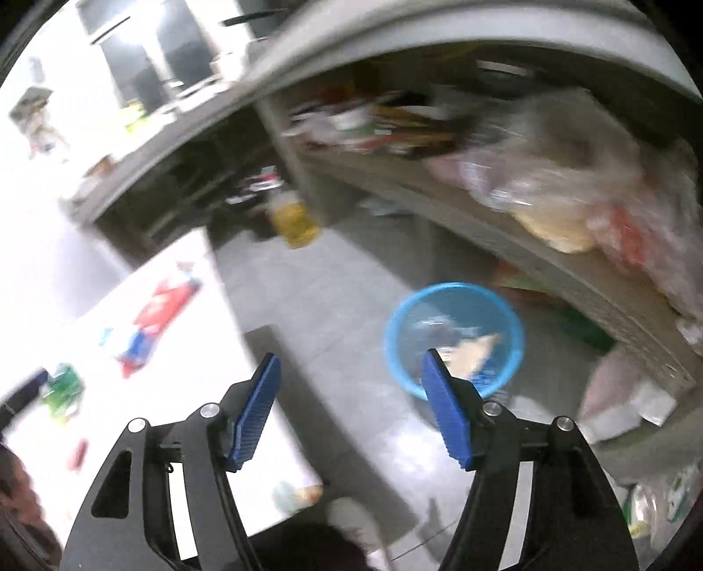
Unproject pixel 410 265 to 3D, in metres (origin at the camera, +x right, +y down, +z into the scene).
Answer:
(0.208, -0.084, 0.905)

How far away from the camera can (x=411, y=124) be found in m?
0.465

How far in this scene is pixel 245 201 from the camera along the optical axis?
1149mm

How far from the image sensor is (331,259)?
1.068 m

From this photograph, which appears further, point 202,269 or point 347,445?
point 347,445

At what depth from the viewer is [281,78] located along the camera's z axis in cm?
51.9

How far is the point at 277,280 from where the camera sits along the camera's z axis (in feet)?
3.594

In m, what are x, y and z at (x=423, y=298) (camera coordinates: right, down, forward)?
(0.152, 0.016, 0.536)

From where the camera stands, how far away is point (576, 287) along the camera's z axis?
0.275 metres

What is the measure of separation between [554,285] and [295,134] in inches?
35.65

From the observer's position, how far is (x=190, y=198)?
127.6cm

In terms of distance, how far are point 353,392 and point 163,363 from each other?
1.661ft

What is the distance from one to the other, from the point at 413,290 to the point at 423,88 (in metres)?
0.736

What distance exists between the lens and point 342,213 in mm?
1214

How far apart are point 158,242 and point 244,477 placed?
1.749 m

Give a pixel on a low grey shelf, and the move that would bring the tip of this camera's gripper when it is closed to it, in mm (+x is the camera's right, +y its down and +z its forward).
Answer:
(549, 264), offset (284, -74, 176)

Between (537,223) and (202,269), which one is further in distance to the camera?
(202,269)

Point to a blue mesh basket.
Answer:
[455, 338]

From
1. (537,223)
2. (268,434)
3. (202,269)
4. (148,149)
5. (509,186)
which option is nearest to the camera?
(268,434)
